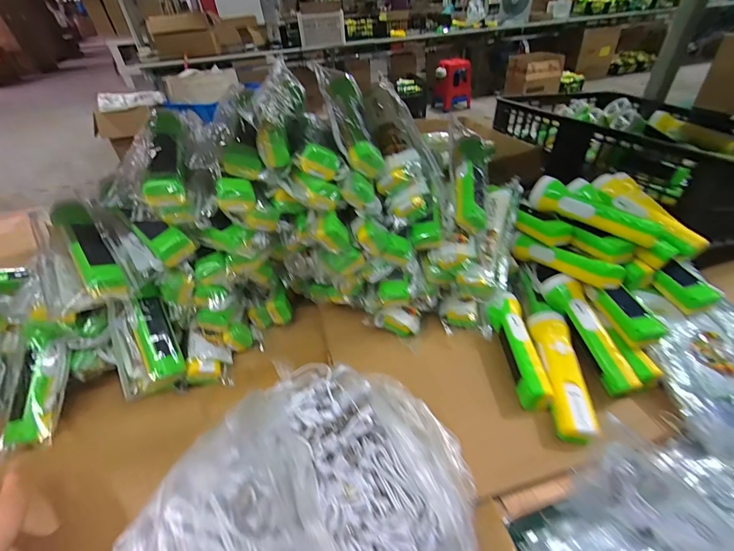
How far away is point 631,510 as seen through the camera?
347 mm

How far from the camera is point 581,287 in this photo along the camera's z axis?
0.503 m

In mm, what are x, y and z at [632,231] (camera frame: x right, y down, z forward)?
(355, -59, 460)

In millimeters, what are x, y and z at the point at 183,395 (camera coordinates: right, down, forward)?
(-257, 168, 480)

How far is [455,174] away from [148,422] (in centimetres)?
56.0

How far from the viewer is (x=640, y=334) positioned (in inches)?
17.21

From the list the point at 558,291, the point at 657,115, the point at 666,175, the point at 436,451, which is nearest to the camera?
the point at 436,451

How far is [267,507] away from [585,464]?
337 millimetres

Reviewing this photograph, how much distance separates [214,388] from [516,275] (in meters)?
0.504

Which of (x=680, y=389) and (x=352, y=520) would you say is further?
(x=680, y=389)

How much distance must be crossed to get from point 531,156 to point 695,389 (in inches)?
17.35

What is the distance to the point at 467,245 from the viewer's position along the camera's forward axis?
0.495 meters

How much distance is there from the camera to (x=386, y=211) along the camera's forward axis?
0.489m

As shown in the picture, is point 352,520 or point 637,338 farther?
point 637,338

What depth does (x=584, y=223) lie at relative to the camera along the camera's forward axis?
506mm

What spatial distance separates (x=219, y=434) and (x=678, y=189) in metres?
0.855

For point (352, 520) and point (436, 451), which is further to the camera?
point (436, 451)

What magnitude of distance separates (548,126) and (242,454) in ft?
2.834

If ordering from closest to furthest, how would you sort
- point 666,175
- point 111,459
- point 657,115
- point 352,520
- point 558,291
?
point 352,520 → point 111,459 → point 558,291 → point 666,175 → point 657,115

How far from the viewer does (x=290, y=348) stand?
0.543 m

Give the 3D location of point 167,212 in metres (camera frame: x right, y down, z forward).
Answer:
(-0.240, -0.075, 0.411)

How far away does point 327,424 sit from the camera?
1.273 ft

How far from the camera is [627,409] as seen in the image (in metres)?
0.445
